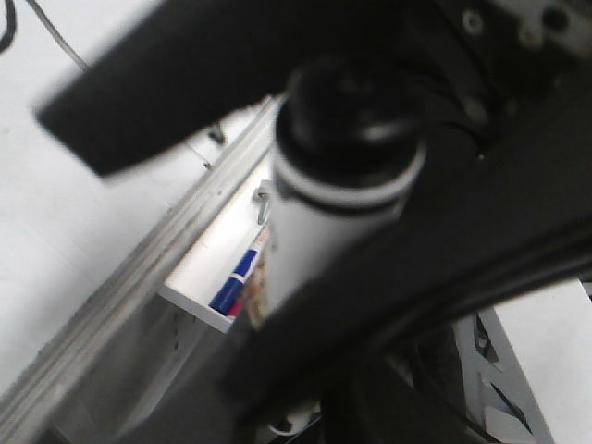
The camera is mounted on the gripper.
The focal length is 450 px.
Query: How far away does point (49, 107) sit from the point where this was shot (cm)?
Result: 8.1 cm
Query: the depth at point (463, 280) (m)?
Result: 0.052 m
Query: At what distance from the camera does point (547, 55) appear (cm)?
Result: 7.8 cm
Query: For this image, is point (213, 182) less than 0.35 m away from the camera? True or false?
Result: True
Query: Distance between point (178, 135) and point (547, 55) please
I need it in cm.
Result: 6.3 cm
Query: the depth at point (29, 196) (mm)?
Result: 166 mm
